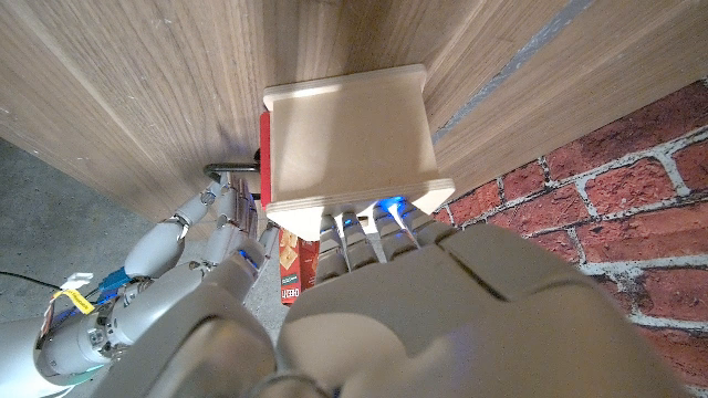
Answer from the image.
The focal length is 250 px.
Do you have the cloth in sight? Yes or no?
No.
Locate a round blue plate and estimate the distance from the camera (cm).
No round blue plate in this image.
Is the spot at column 549, row 94 at a shallower depth than the spot at column 430, row 50? Yes or no?
No.
At which pixel can you see the handle, and how far away, in cm?
column 227, row 169, 25.2 cm
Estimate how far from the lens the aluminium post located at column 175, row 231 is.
Not visible.
Checking: how far is the spot at column 196, row 73 from my camera right now?
20.3 cm.
Can the camera see the box right now? Yes or no?
Yes.
